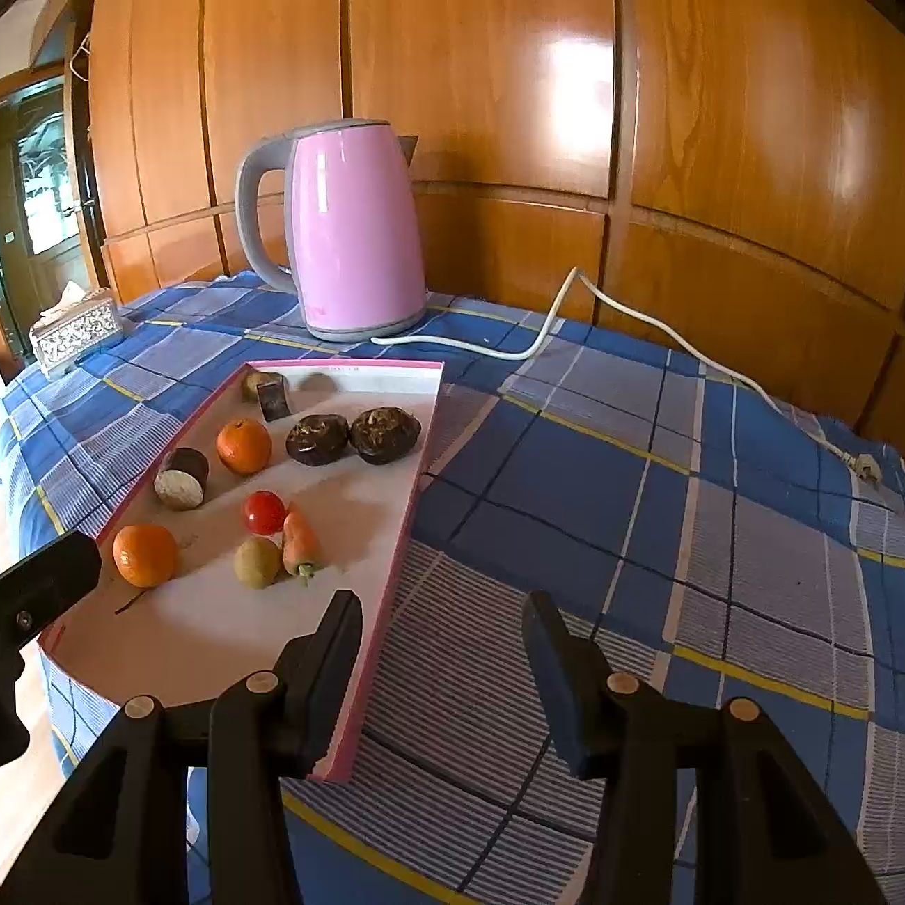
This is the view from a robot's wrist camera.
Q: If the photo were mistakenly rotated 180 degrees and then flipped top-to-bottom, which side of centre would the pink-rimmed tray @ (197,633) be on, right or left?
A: right
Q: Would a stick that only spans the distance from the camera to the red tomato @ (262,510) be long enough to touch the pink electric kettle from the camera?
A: no
